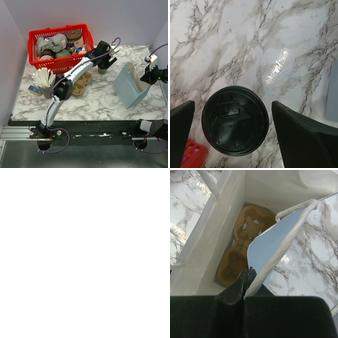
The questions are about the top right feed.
(1) Would a ruler show the takeout coffee @ [235, 120] as wider than 6 cm?
Solution: yes
(2) Depth of the takeout coffee @ [235, 120] from the viewer? Reply in plain English.
Solution: The depth of the takeout coffee @ [235, 120] is 17.1 cm.
